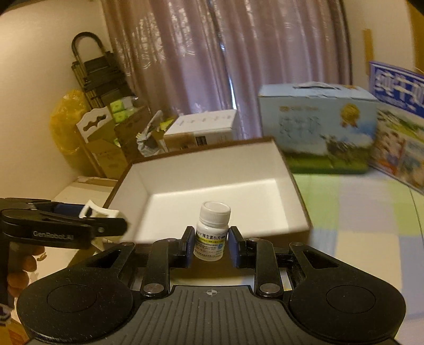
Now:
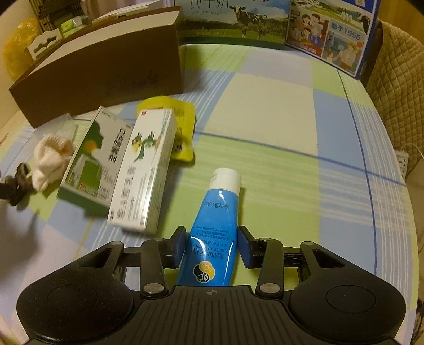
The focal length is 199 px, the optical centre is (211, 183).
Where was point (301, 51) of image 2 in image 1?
[379, 171]
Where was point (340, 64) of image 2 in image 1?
[412, 182]
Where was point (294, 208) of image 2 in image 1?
out of view
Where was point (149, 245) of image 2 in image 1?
on the gripper
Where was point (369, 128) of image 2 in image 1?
out of view
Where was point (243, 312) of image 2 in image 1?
on the gripper
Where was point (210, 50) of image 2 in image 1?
[303, 189]
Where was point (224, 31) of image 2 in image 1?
[313, 163]
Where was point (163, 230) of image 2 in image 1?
out of view
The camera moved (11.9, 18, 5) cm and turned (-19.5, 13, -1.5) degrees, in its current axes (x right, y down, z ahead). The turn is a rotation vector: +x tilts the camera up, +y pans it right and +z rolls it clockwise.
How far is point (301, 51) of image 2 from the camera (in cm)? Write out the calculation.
In image 1: (379, 171)
Lens distortion: too large to triangulate
Estimated depth: about 40.2 cm
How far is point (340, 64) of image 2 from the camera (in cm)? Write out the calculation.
In image 1: (412, 182)
Lens distortion: too large to triangulate
Estimated depth: about 34.3 cm
